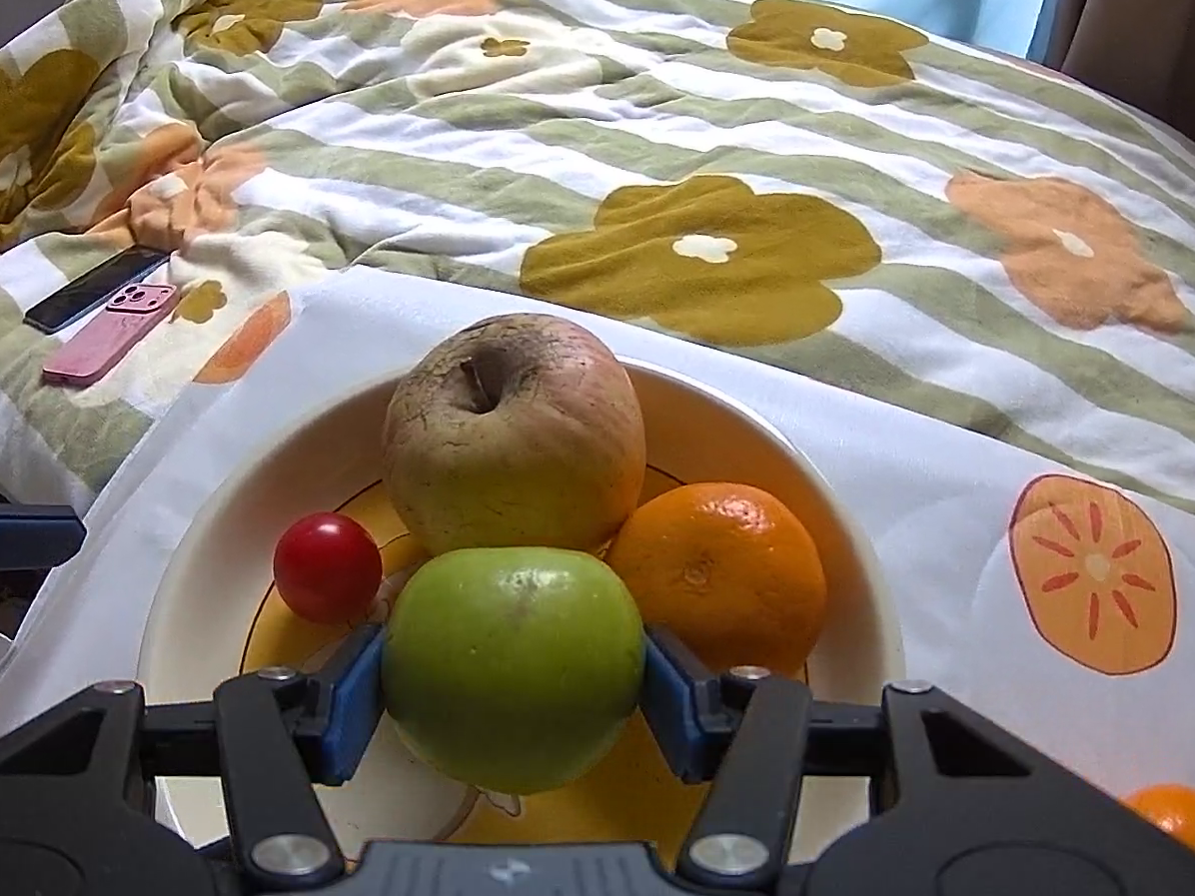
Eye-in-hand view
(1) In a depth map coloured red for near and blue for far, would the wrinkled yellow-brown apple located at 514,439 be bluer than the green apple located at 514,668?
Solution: Yes.
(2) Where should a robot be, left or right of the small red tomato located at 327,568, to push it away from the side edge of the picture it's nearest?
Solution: Left.
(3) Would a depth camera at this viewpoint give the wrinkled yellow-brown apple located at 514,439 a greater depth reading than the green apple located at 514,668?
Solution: Yes.
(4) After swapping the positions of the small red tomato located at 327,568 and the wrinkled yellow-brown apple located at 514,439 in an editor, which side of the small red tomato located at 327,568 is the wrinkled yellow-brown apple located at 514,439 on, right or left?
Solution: Left.
